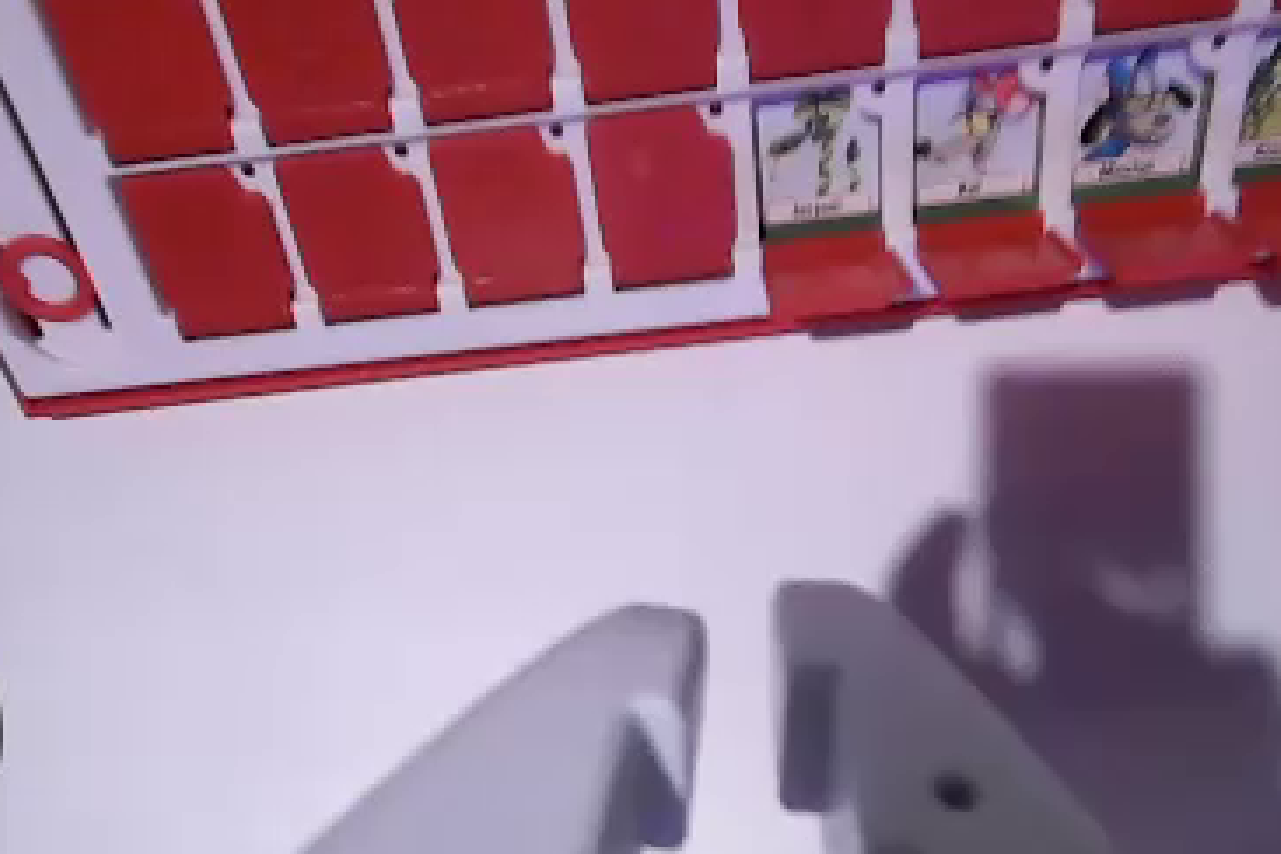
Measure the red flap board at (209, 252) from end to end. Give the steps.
True span ≈ 3.4 cm
Edge pixels: (190, 173), (230, 333)
Apparent span = sqrt((230 - 190)^2 + (333 - 173)^2) = 165 px
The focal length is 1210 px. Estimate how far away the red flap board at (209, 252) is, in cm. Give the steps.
Depth = focal length * true span / apparent span = 1210 * 3.4 / 165 = 24.9 cm
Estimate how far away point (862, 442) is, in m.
0.263
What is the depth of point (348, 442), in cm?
27.3
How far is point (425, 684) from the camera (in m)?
0.263
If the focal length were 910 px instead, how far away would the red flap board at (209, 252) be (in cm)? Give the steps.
Depth = focal length * true span / apparent span = 910 * 3.4 / 165 = 18.8 cm
